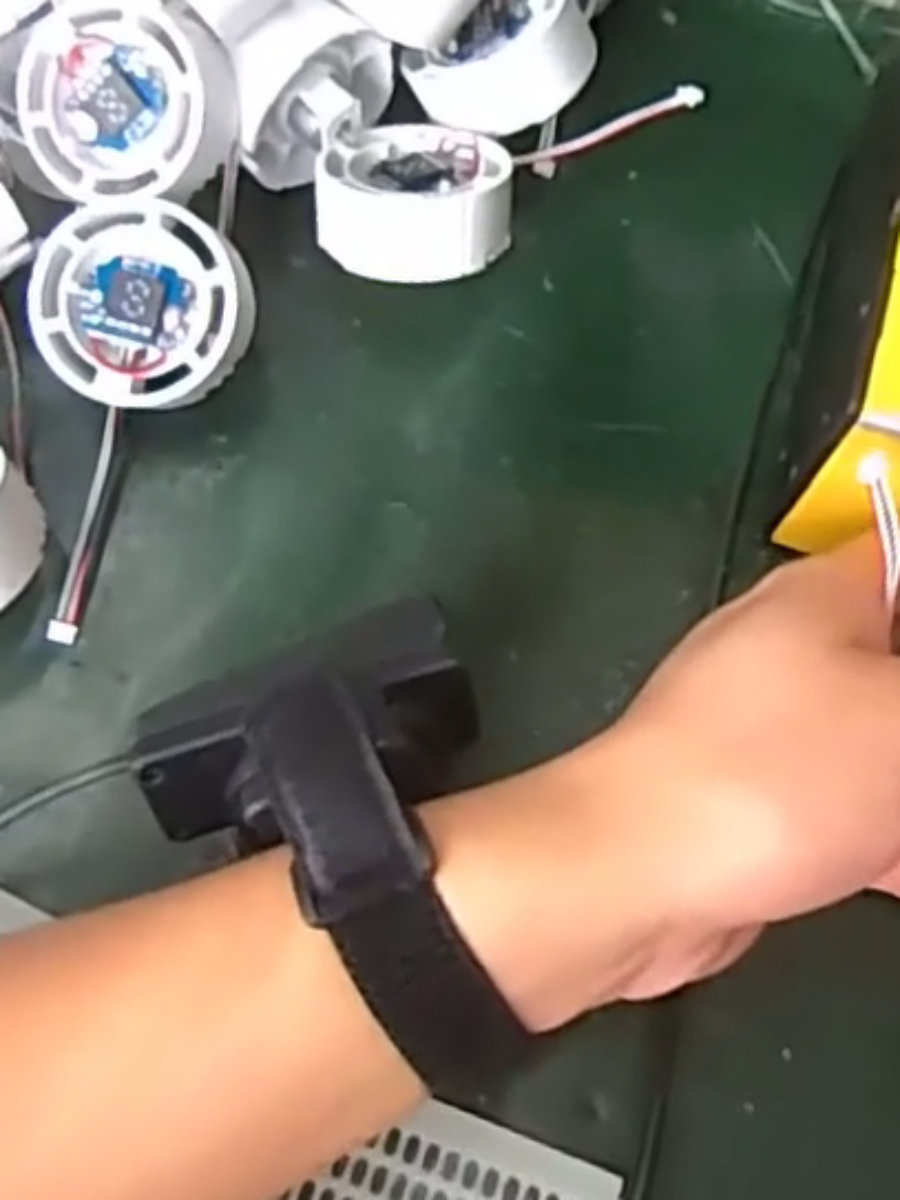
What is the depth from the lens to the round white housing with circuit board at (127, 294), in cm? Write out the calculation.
Edges: (26, 306), (255, 306)
Real size parallel to the image plane ≈ 6.1 cm
Apparent size = 255 - 26 = 229 px
Focal length ≈ 1310 px
Depth = focal length × real size / apparent size = 1310 × 6.1 / 229 = 34.9 cm
